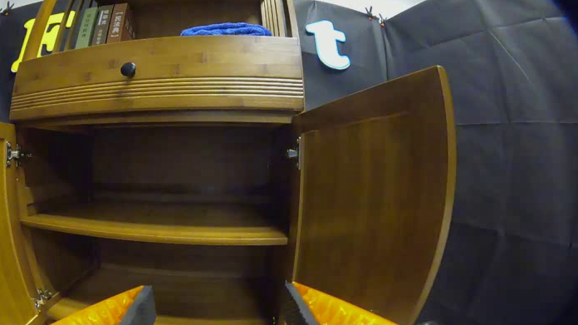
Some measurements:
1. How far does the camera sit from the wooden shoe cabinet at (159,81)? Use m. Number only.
0.364
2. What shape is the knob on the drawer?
Round
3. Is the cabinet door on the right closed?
No, it's open.
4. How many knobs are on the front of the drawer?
There is one knob on the drawer.
